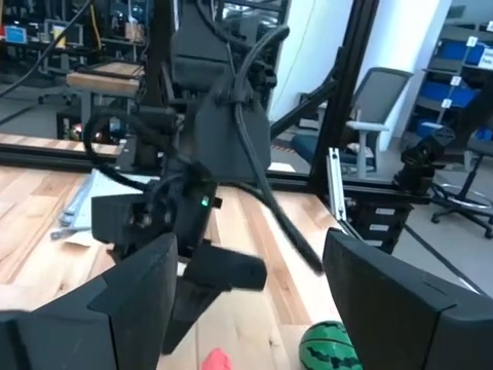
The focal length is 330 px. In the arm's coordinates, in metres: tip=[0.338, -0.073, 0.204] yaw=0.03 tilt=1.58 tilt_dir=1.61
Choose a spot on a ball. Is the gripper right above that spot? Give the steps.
Ball: pixel (328, 354)
Spot straight below the gripper: below the image
Gap right in the image ≈ 0.107 m
Gap up in the image ≈ 0.119 m
Image right, in the arm's axes = (cos(yaw), sin(yaw)) = (cos(0.03), sin(0.03)) = (1.000, 0.030)
Image up, in the arm's axes = (-sin(yaw), cos(yaw)) = (-0.030, 1.000)
Move = gap right × image right + gap up × image up = 0.107 × (1.000, 0.030) + 0.119 × (-0.030, 1.000) = (0.103, 0.122) m
Target = tip + move = (0.338, -0.073) + (0.103, 0.122) = (0.441, 0.049) m
Distance to move = √(0.103² + 0.122²) = 0.160 m
Lined up (within 0.02 m)? 0.160 ≥ 0.02, so no
